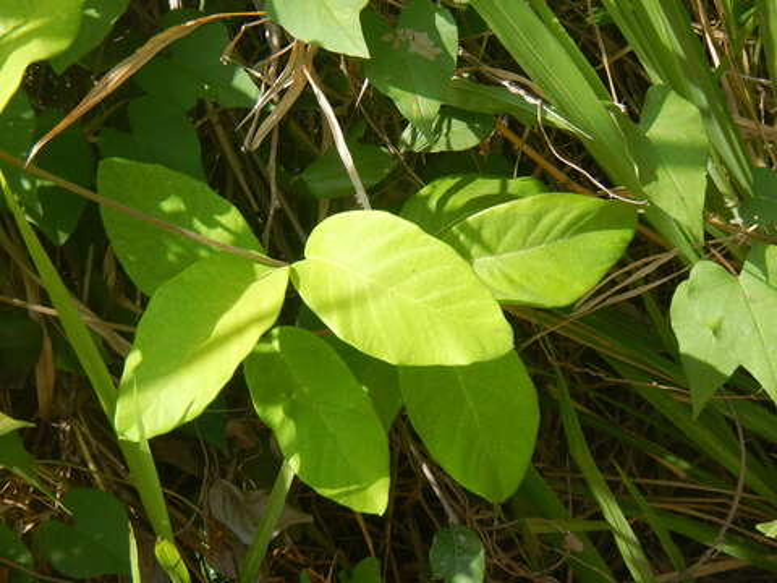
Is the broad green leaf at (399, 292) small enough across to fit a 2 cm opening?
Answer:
nope
